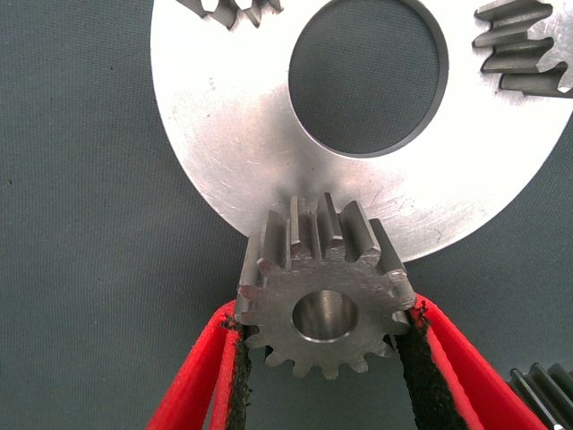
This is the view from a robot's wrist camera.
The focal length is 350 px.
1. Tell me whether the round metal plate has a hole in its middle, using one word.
Yes
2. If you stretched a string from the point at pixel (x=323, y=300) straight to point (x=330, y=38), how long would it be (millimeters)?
81
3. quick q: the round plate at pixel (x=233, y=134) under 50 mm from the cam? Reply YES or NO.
NO
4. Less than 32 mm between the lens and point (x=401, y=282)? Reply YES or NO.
NO
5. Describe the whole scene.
A gripper with red and black fingers has a metal gear between its tips. Behind it, a shiny round metal plate with a large central opening lies on a dark surface. Parts of other toothed metal pieces can be seen near the edges of the photo.
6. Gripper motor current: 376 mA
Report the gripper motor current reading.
The gripper motor current is 376 mA.
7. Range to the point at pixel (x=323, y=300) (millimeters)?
88
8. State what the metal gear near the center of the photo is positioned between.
The gear is between the two red and black gripper fingers.
